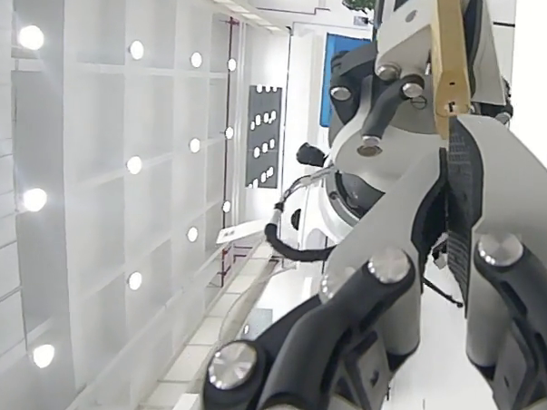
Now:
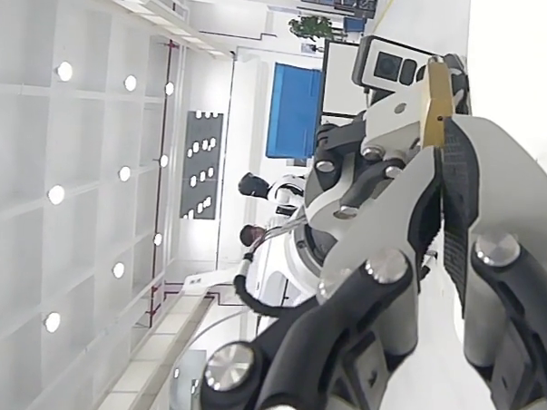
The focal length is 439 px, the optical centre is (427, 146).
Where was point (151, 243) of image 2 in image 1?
[220, 210]
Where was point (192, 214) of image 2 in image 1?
[257, 183]
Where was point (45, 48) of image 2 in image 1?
[118, 28]
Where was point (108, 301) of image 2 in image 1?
[184, 263]
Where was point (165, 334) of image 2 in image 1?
[235, 293]
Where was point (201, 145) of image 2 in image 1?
[263, 118]
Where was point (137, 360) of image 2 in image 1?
[210, 318]
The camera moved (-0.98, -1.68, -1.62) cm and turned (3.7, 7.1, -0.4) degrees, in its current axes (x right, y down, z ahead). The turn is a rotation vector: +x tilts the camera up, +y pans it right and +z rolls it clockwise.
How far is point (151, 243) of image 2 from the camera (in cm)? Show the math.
Same point in image 1: (220, 210)
Lens distortion: too large to triangulate
Estimated depth ≈ 607.5 cm
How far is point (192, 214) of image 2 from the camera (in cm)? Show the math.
Same point in image 1: (257, 183)
Lens distortion: too large to triangulate
Estimated depth ≈ 624.3 cm
